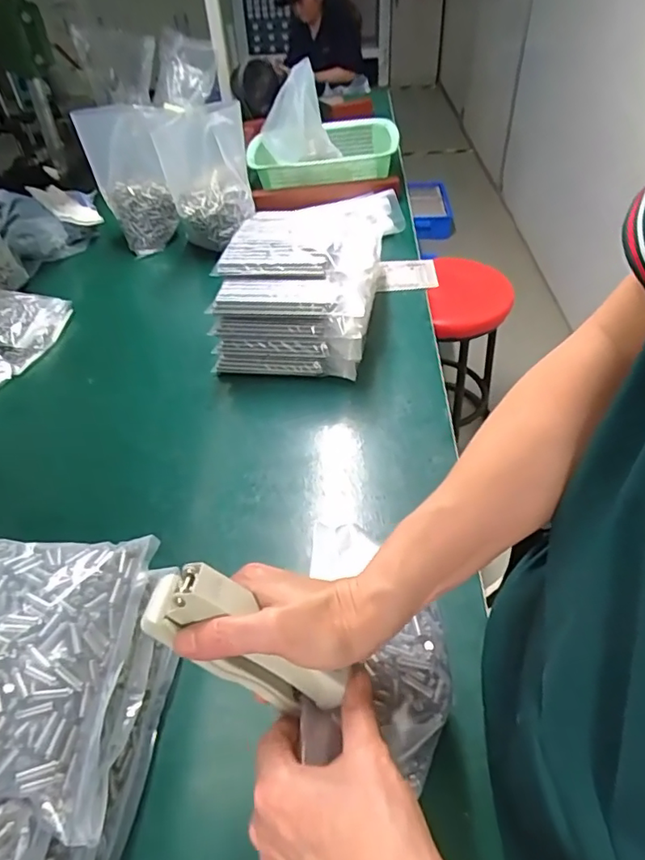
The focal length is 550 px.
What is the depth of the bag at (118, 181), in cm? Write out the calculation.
Edges: (107, 105), (164, 249)
True size ≈ 27.6 cm
Apparent size = √((164 - 107)² + (249 - 105)²) = 155 px
Distance from the camera = focal length · true size / apparent size = 550 · 27.6 / 155 = 97.9 cm
